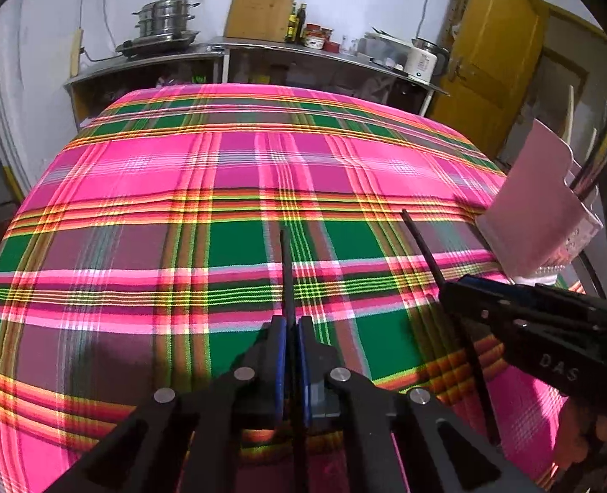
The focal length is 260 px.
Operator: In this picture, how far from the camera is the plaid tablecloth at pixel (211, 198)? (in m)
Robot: about 0.175 meters
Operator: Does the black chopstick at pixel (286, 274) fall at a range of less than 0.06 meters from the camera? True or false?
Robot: false
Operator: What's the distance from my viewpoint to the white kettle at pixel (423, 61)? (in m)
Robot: about 0.906 meters
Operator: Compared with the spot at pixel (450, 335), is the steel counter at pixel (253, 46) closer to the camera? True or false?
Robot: false
